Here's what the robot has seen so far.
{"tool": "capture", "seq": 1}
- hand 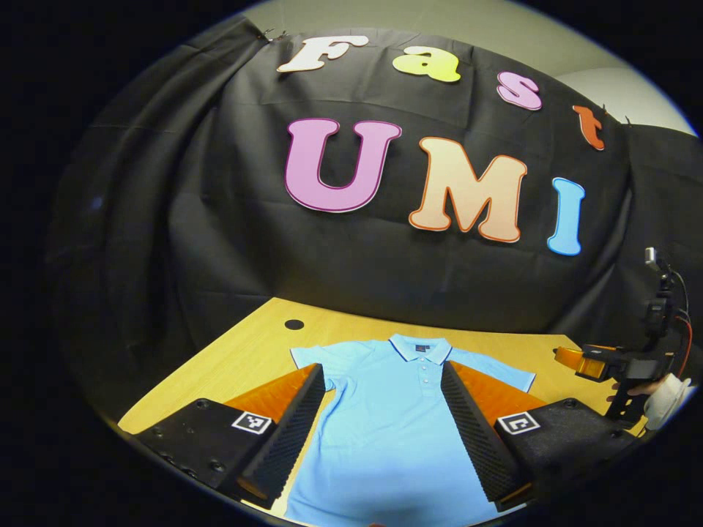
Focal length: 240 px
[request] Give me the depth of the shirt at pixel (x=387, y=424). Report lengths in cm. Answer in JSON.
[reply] {"value_cm": 28.5}
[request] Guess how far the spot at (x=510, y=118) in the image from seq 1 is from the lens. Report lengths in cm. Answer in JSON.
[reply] {"value_cm": 44.7}
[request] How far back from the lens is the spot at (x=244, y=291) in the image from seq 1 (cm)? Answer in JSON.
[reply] {"value_cm": 70.4}
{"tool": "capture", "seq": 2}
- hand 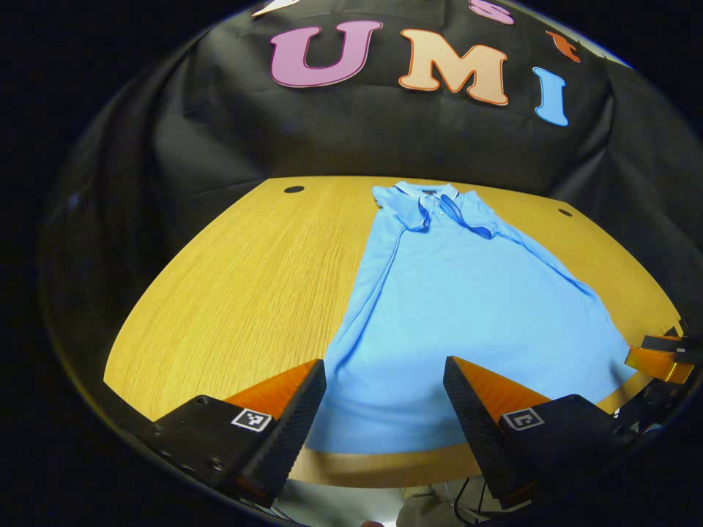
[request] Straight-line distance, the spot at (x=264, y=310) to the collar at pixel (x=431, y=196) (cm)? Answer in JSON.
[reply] {"value_cm": 42.0}
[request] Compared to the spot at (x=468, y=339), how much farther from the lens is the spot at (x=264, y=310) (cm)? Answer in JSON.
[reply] {"value_cm": 4.7}
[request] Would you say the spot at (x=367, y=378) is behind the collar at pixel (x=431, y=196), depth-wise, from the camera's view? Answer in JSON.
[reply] {"value": false}
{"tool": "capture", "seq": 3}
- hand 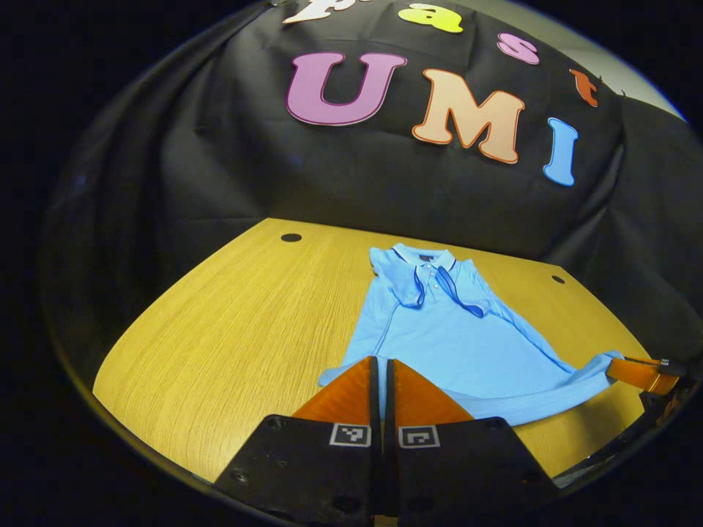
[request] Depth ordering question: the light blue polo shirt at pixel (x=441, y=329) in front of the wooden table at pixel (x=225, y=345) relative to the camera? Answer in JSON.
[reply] {"value": false}
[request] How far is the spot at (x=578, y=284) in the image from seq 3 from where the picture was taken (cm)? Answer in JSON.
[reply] {"value_cm": 48.0}
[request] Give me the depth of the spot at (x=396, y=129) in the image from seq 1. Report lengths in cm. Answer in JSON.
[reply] {"value_cm": 52.0}
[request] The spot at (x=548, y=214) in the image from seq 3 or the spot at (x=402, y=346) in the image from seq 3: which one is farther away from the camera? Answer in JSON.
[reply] {"value": "spot at (x=548, y=214) in the image from seq 3"}
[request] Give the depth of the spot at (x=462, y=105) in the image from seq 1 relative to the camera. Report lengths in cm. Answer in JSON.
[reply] {"value_cm": 46.5}
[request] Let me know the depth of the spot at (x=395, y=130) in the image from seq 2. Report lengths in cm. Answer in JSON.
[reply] {"value_cm": 54.7}
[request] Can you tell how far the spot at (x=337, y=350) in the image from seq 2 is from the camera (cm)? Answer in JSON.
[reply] {"value_cm": 19.5}
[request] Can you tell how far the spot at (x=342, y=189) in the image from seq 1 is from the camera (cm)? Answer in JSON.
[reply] {"value_cm": 58.8}
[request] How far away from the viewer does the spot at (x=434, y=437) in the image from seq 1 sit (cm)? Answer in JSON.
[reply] {"value_cm": 25.0}
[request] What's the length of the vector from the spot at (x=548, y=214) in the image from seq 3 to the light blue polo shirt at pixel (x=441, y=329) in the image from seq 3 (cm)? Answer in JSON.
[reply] {"value_cm": 60.7}
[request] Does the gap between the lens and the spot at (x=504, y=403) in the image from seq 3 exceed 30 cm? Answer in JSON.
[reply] {"value": false}
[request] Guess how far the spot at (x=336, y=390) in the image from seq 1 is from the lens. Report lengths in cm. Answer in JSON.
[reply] {"value_cm": 36.5}
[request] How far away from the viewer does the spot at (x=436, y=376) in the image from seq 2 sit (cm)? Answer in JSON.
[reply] {"value_cm": 16.8}
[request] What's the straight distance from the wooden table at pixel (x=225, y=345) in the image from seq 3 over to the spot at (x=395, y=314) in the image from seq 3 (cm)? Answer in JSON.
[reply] {"value_cm": 25.3}
